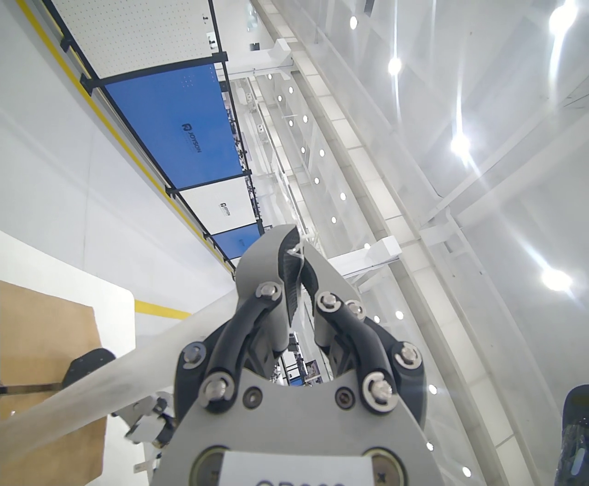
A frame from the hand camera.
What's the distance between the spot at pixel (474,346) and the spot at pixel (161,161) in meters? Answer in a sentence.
It's about 6.30 m.
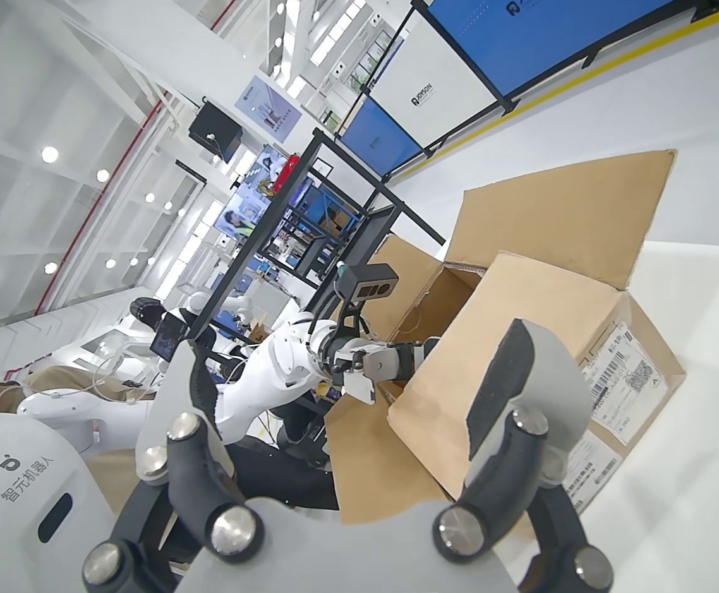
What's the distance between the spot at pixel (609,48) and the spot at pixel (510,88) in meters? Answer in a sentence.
It's about 0.77 m.
